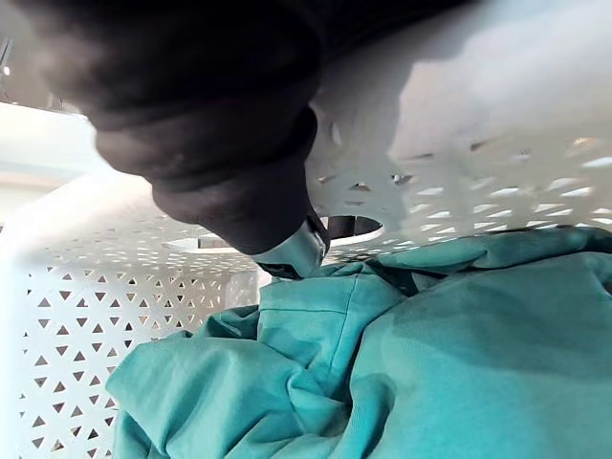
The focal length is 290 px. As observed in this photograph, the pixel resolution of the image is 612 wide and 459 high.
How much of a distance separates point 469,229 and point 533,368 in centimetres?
4.9

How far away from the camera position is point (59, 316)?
180 mm

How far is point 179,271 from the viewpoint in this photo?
0.23m

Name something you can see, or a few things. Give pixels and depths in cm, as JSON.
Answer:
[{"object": "teal cloth", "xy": [430, 363], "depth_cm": 9.1}]

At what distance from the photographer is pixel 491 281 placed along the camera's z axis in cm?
10.2

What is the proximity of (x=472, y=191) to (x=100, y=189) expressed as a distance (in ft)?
0.35

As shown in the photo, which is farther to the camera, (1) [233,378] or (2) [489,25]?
(1) [233,378]

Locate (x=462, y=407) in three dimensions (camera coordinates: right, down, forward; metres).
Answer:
(0.048, 0.049, 0.083)

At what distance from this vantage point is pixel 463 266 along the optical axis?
119 millimetres

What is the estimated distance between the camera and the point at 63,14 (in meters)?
0.03

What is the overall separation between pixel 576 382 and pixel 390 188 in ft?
0.26

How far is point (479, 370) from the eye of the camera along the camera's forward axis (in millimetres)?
86

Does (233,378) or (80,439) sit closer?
(233,378)

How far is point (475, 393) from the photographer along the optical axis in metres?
0.08

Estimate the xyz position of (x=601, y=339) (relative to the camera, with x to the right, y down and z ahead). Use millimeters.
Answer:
(94, 31, 87)

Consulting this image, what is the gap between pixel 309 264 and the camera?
8.6 cm

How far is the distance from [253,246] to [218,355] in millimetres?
74

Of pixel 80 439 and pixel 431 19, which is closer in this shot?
pixel 431 19
